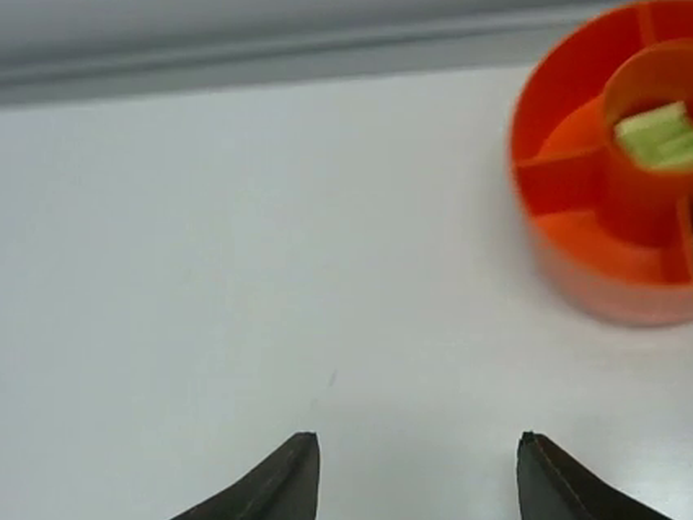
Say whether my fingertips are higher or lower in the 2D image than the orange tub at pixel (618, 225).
Lower.

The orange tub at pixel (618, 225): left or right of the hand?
Right.

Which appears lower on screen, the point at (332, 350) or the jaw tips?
The jaw tips.

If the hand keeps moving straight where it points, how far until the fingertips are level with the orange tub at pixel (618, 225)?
19.1 cm.

